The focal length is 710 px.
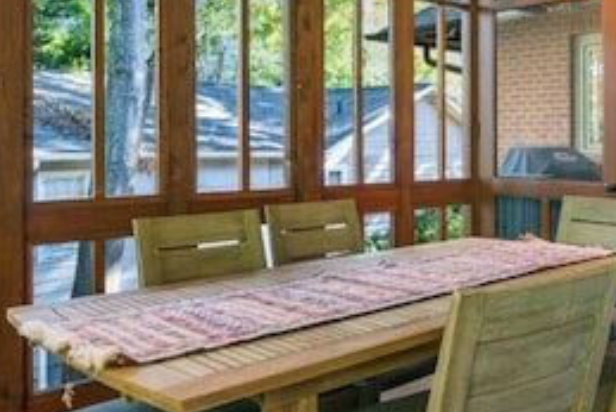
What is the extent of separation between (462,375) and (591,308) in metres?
0.35

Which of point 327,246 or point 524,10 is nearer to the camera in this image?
point 327,246

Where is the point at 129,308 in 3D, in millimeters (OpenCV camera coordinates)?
(-446, 260, 2035)

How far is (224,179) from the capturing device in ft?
11.9

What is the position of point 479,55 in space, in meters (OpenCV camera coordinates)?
(1.14, -0.99, 4.52)

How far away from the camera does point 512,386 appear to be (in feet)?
4.76

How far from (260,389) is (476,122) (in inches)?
136

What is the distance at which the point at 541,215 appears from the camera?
13.9 feet

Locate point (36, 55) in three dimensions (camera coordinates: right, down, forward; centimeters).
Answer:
(-107, -63, 314)

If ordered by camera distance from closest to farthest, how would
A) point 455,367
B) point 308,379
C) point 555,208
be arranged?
point 455,367 → point 308,379 → point 555,208

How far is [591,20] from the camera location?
391cm

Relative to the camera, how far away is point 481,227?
462cm

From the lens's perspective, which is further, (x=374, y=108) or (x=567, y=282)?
(x=374, y=108)

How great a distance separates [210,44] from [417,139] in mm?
1437

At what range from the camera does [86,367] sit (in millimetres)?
1609

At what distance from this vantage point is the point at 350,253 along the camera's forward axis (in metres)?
3.03

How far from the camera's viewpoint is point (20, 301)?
316 centimetres

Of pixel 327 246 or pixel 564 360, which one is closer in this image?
pixel 564 360

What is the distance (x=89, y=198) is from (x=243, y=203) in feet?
2.31

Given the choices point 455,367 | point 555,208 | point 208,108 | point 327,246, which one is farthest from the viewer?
point 555,208

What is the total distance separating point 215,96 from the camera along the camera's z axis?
3.56 m

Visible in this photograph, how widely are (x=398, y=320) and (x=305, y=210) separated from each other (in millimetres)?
1210

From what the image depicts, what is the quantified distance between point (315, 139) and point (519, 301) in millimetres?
2555
